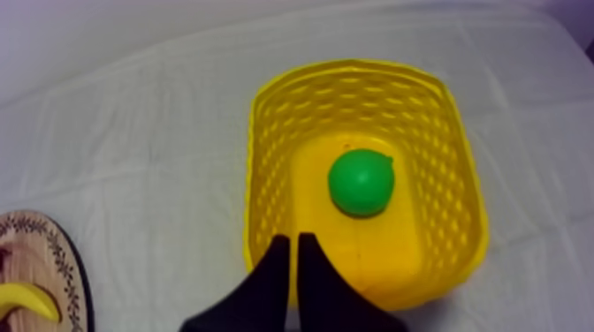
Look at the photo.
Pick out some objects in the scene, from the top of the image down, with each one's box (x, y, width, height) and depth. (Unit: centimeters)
1. yellow plastic basket: [244, 60, 244, 250]; 30.8 cm
2. green ball: [329, 149, 65, 68]; 30.4 cm
3. brown decorated plate: [0, 211, 93, 121]; 31.5 cm

